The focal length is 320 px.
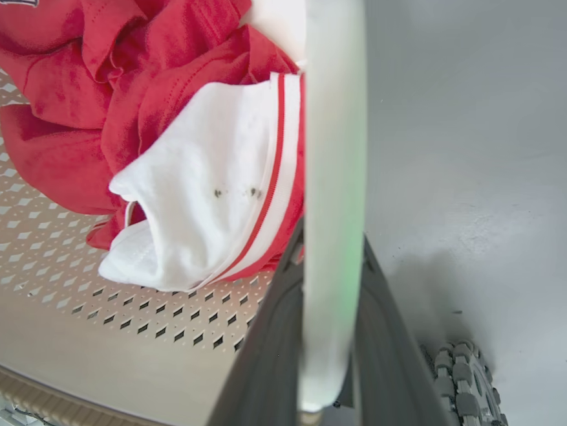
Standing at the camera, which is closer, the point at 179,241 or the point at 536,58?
the point at 179,241

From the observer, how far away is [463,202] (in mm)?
348

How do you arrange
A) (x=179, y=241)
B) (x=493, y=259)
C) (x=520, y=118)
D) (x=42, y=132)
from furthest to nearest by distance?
(x=493, y=259), (x=520, y=118), (x=42, y=132), (x=179, y=241)

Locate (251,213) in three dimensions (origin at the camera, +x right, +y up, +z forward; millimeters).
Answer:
(-19, 0, 196)

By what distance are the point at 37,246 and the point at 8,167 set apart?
0.214 ft

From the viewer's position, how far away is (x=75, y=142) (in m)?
0.234

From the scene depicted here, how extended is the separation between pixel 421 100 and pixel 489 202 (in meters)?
0.140

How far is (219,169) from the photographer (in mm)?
191

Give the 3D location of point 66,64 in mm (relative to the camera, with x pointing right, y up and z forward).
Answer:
(-144, 99, 222)

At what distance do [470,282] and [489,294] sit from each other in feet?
0.096

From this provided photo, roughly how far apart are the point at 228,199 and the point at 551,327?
0.453m

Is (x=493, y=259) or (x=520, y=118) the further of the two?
(x=493, y=259)

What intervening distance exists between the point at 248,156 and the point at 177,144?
0.040 m

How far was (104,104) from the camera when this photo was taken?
0.736 feet

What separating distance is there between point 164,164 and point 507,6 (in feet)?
1.036

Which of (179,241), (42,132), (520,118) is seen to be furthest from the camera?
(520,118)

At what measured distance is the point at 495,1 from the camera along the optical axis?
0.255 meters

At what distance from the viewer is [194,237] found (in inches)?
7.43

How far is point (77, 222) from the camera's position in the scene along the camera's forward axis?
0.877 feet

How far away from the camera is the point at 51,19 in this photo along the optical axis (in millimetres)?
218

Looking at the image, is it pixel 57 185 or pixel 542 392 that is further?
pixel 542 392

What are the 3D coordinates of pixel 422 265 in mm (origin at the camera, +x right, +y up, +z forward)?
(182, -68, 403)

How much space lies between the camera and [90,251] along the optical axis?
0.262 metres
